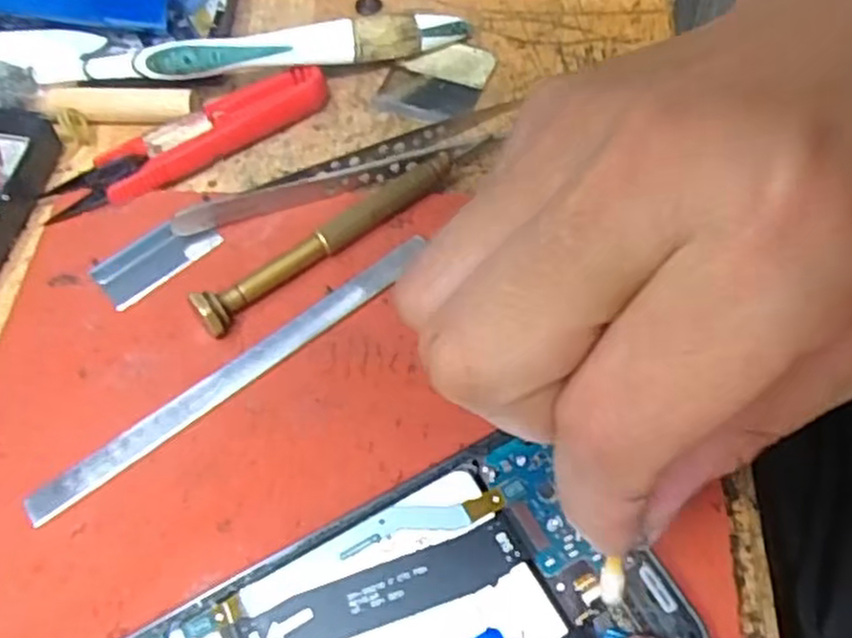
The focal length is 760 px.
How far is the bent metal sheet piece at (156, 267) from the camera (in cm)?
23.5
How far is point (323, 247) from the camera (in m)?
0.23
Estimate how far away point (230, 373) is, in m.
0.21
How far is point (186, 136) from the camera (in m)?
0.25
